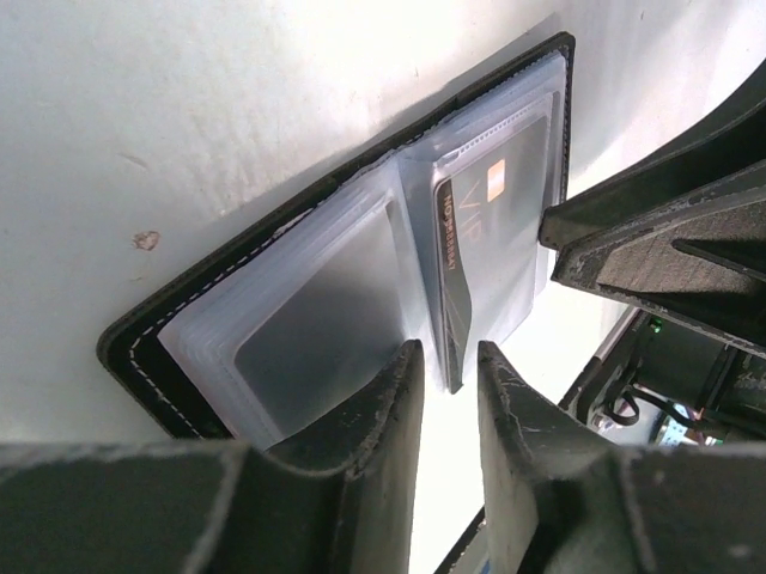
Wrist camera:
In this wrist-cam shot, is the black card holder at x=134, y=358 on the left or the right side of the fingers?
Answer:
left
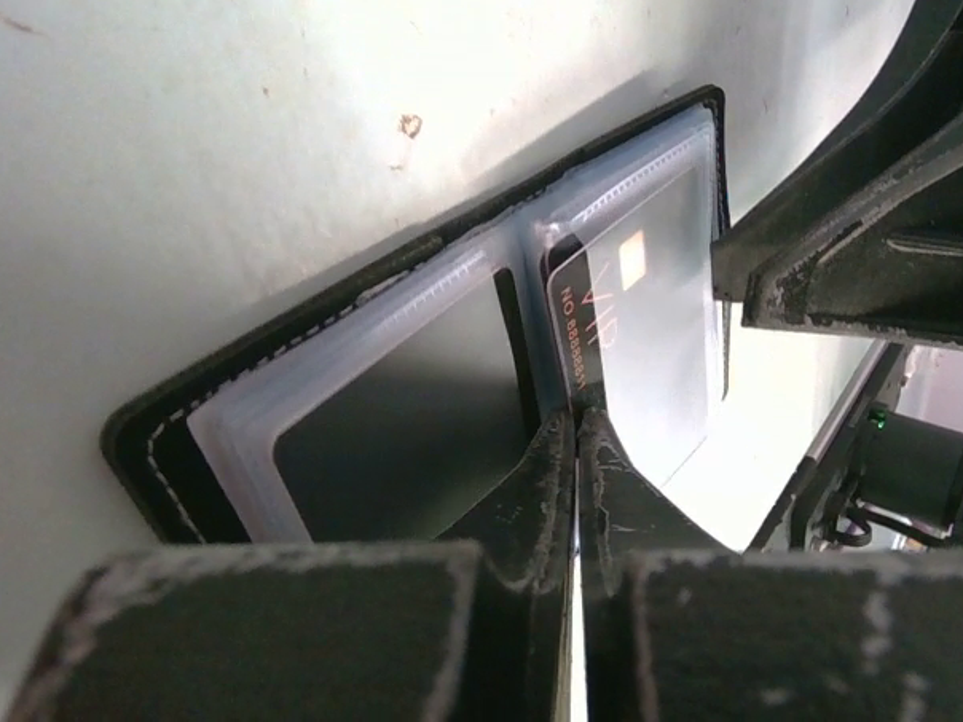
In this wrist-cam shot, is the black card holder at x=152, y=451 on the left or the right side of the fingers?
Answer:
left
